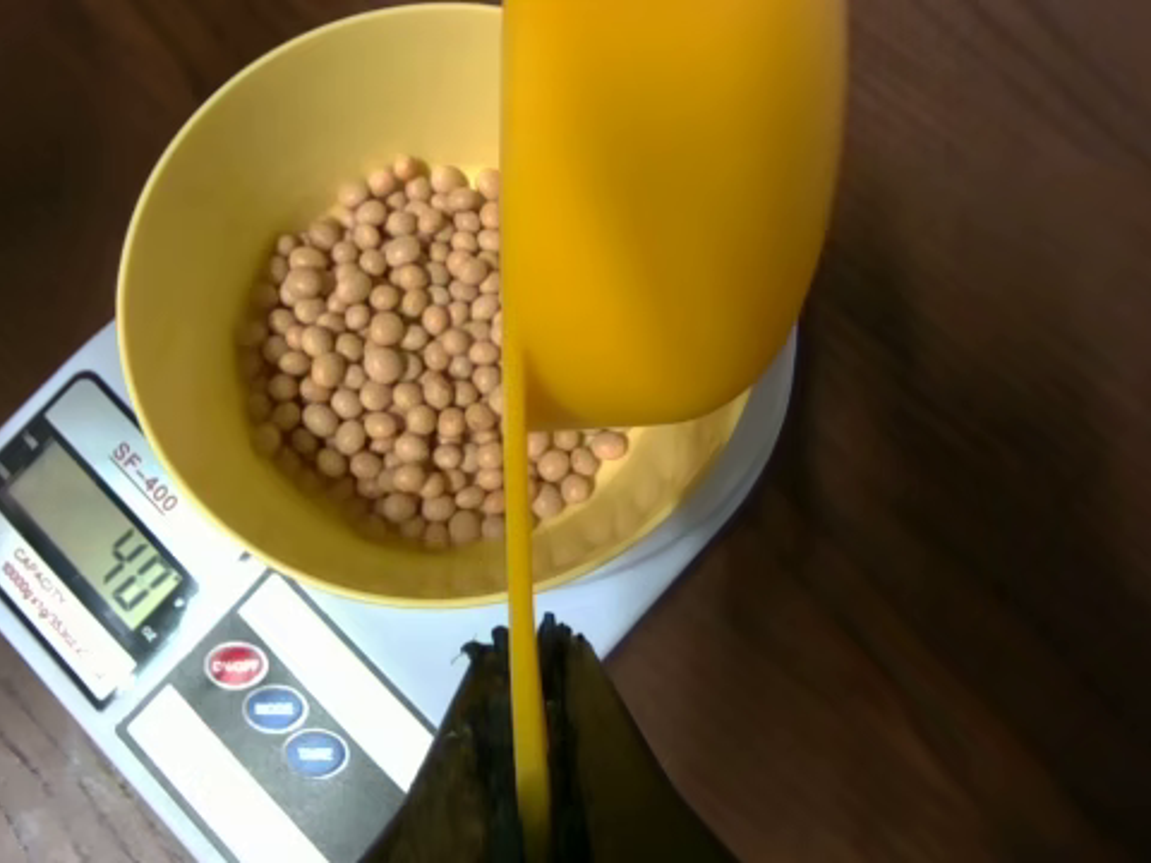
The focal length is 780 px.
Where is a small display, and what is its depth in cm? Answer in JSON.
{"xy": [130, 574], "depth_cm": 19.4}
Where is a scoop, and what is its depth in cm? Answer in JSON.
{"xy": [670, 97], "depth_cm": 8.3}
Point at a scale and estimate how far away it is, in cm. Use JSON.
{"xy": [255, 691], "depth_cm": 18.7}
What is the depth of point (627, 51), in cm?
8.2
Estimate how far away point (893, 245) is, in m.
0.240
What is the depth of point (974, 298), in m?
0.236
